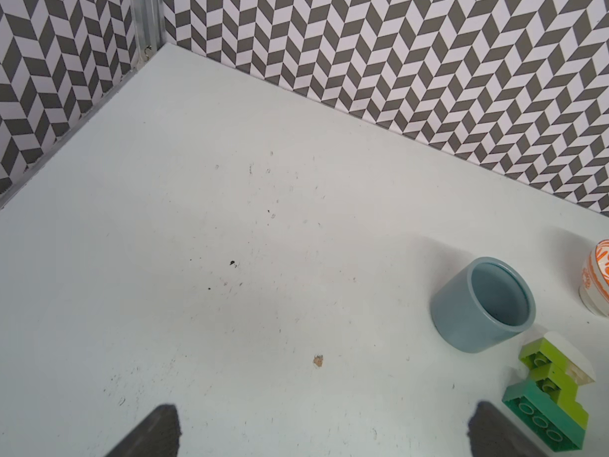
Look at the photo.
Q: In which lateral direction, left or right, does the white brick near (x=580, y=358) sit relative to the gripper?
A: right
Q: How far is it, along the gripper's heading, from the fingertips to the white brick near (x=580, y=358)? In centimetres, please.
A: 20.4
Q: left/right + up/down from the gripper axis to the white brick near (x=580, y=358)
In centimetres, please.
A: right by 30.2 and down by 20.4
